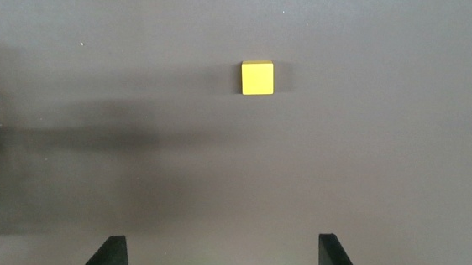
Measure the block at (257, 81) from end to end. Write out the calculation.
Real size ≈ 5.3 cm
Edges: (257, 61), (257, 95)
Size in the image = 95 − 61 = 34 px
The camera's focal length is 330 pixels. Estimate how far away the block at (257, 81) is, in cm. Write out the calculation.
Depth = focal length × real size / size in the image = 330 × 5.3 / 34 = 51.4 cm
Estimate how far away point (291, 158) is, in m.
0.606
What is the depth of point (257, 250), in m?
0.668
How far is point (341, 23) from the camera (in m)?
0.535
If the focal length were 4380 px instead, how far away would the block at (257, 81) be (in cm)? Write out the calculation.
Depth = focal length × real size / size in the image = 4380 × 5.3 / 34 = 682.8 cm
